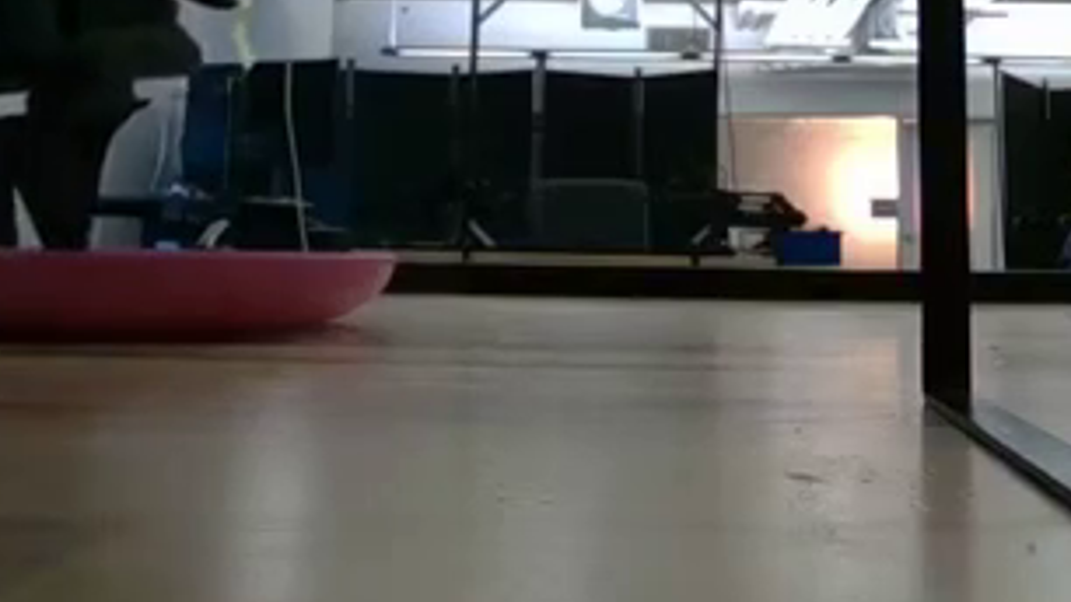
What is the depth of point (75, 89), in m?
0.43
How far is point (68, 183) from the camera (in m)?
0.48
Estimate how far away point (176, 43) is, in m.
0.46
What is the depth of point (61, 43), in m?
0.43
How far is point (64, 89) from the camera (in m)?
0.43
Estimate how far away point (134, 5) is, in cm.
52.7
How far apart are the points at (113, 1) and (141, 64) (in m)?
0.09
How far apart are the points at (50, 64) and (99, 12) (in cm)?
7.6
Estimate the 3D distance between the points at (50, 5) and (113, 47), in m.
0.07
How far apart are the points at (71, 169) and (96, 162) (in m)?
0.01
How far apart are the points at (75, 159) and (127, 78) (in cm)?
7.0
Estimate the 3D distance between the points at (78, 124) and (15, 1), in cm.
5.6
